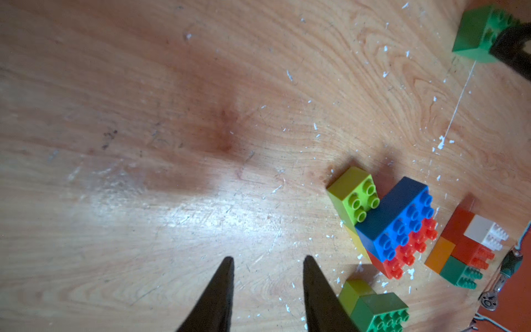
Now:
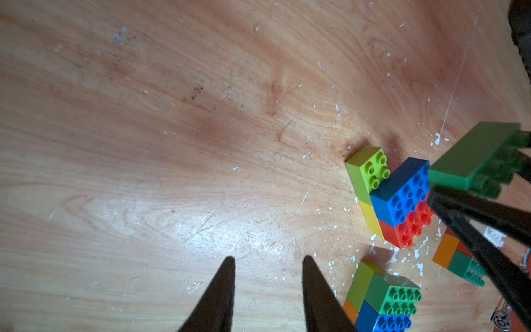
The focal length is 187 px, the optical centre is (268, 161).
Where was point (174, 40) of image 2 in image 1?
[55, 70]
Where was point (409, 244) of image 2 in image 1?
[399, 275]
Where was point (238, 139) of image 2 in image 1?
[181, 186]
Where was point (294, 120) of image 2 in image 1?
[258, 152]
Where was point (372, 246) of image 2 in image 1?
[360, 264]
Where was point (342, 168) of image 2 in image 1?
[323, 195]
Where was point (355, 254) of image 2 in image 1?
[340, 276]
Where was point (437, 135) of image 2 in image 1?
[441, 139]
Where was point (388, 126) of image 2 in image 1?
[381, 138]
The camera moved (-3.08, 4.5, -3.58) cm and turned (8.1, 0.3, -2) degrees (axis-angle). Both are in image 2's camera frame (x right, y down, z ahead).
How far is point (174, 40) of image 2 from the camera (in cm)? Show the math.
Match in image 1: (55, 70)
Lens distortion: small, but non-square pixels can throw off triangulation
Depth by eye ≈ 12.0 cm
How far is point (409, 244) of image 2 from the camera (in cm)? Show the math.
Match in image 1: (399, 275)
Lens distortion: small, but non-square pixels can throw off triangulation
Depth by eye ≈ 19.6 cm
